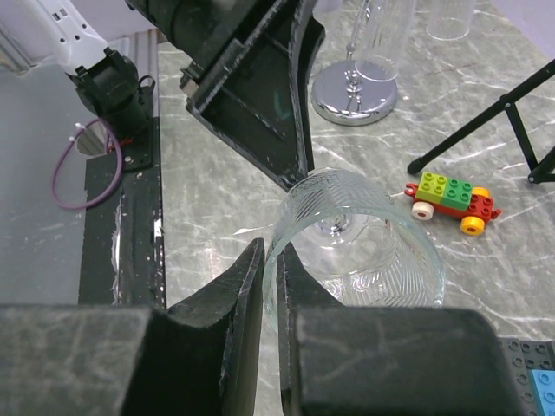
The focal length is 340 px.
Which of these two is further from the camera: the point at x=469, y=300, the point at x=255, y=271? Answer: point at x=469, y=300
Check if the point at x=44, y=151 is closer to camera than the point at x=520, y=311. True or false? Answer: False.
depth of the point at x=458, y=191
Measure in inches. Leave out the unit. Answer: 17.0
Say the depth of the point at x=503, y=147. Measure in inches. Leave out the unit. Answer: 20.3
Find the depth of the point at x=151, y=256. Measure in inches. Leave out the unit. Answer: 18.9
